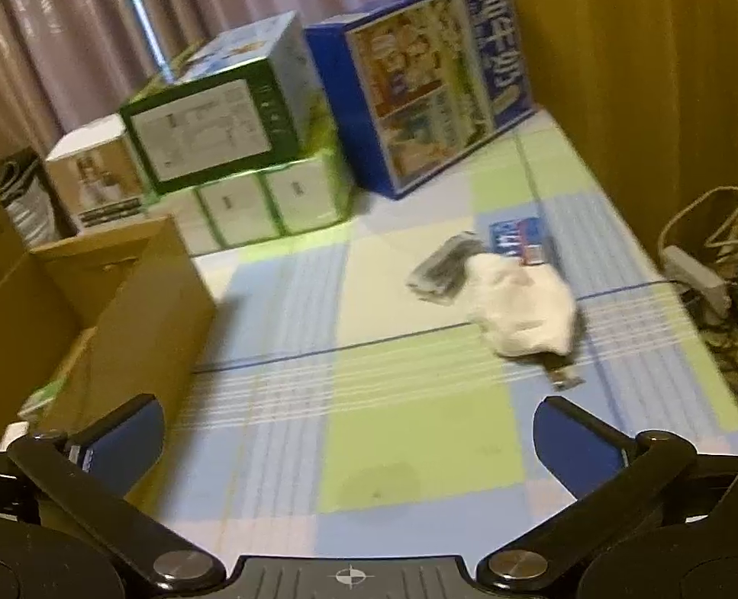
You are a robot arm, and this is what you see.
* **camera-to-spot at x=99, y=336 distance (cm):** 42
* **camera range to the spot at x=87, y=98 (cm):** 160
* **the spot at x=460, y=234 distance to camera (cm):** 58
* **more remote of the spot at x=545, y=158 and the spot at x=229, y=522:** spot at x=545, y=158
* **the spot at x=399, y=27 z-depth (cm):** 61
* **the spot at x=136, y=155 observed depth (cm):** 65
